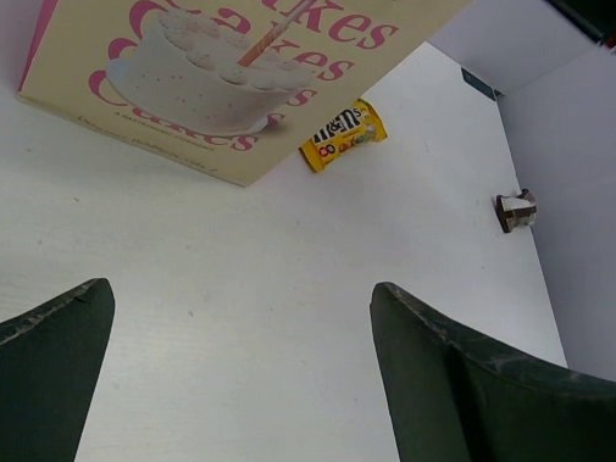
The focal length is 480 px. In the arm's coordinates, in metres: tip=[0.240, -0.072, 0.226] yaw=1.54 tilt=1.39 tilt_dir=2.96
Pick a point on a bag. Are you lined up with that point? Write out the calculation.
Bag: at (207, 53)
Spot straight below the gripper: (46, 379)
Offset right in the image: about 0.024 m
Offset up in the image: about 0.179 m
Image right, in the arm's axes = (cos(yaw), sin(yaw)) = (cos(1.54), sin(1.54)) = (0.031, 1.000)
Image up, in the arm's axes = (-sin(yaw), cos(yaw)) = (-1.000, 0.031)
Move = offset right * image right + offset up * image up = 0.024 * (0.031, 1.000) + 0.179 * (-1.000, 0.031) = (-0.178, 0.030) m
Goal = tip + move = (0.240, -0.072) + (-0.178, 0.030) = (0.062, -0.042) m
Distance to move = sqrt((-0.178)^2 + 0.030^2) = 0.181 m
Lined up (within 0.02 m)? 0.181 >= 0.02, so no
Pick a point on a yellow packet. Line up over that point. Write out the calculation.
Yellow packet: at (356, 126)
Spot straight below the gripper: (46, 379)
Offset right in the image: about 0.276 m
Offset up in the image: about 0.306 m
Image right, in the arm's axes = (cos(yaw), sin(yaw)) = (cos(1.54), sin(1.54)) = (0.031, 1.000)
Image up, in the arm's axes = (-sin(yaw), cos(yaw)) = (-1.000, 0.031)
Move = offset right * image right + offset up * image up = 0.276 * (0.031, 1.000) + 0.306 * (-1.000, 0.031) = (-0.297, 0.285) m
Goal = tip + move = (0.240, -0.072) + (-0.297, 0.285) = (-0.057, 0.213) m
Distance to move = sqrt((-0.297)^2 + 0.285^2) = 0.412 m
Lined up to begin with (within 0.02 m)? 0.412 >= 0.02, so no
